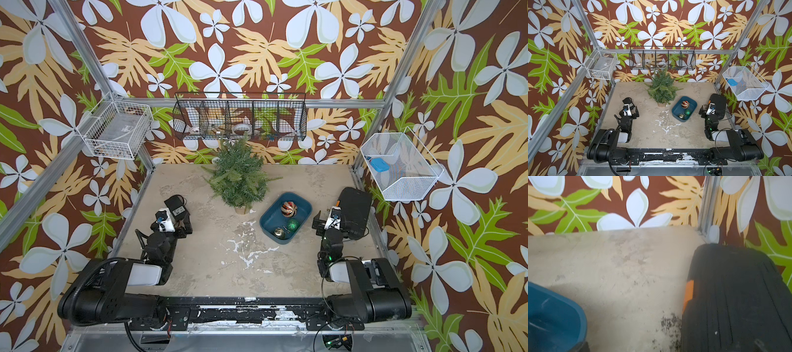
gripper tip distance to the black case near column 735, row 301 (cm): 13.5
